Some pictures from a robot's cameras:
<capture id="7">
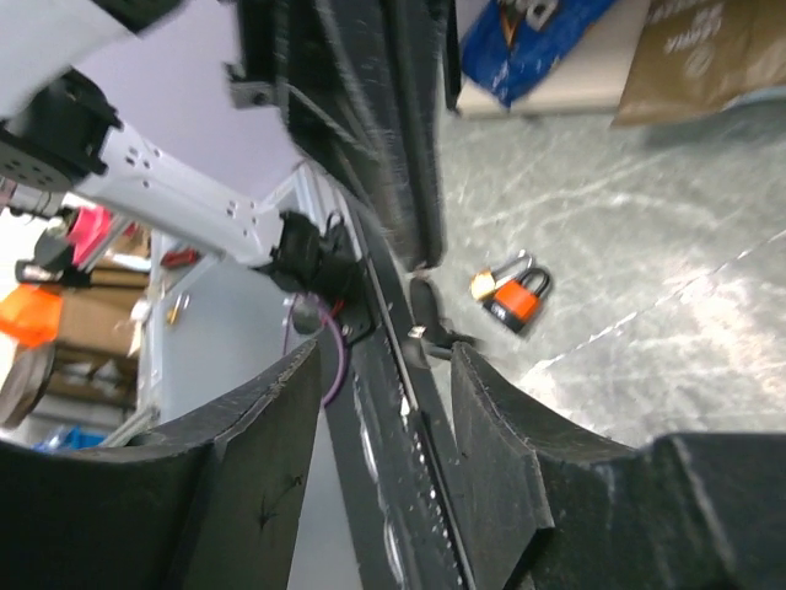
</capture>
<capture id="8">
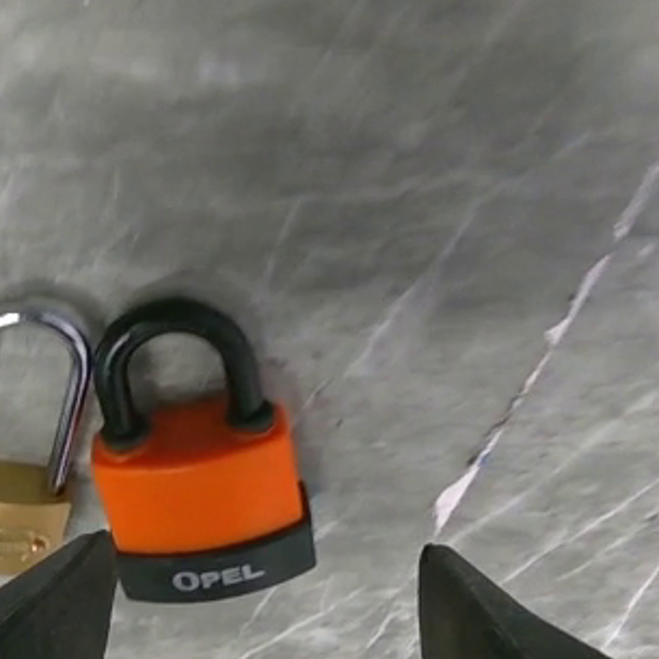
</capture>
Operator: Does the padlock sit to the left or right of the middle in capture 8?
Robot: left
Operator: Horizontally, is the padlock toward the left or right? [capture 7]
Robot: right
